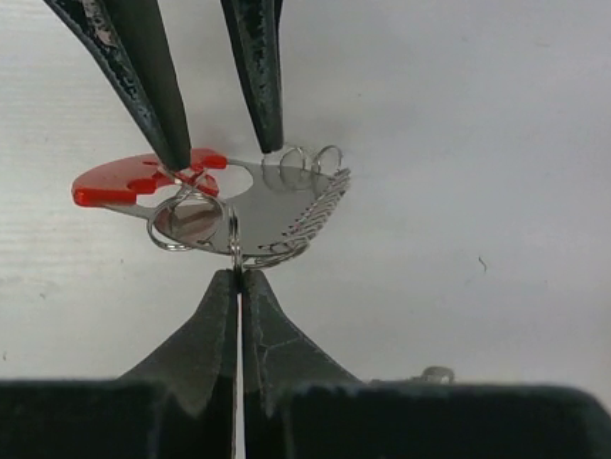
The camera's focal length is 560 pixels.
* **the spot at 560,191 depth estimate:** 0.32 m
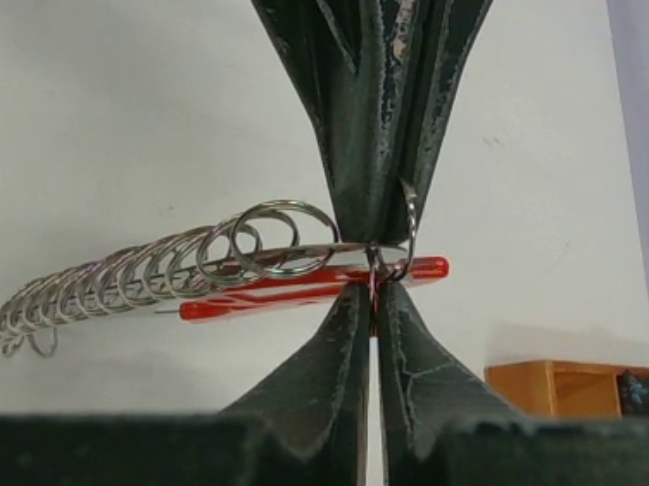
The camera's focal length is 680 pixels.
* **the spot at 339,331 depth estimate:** 0.11 m
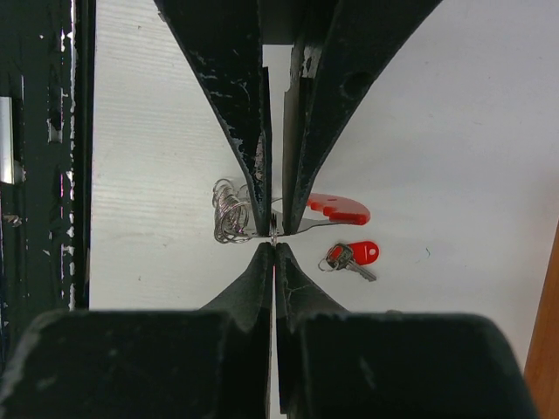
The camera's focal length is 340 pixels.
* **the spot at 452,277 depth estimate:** 0.32 m
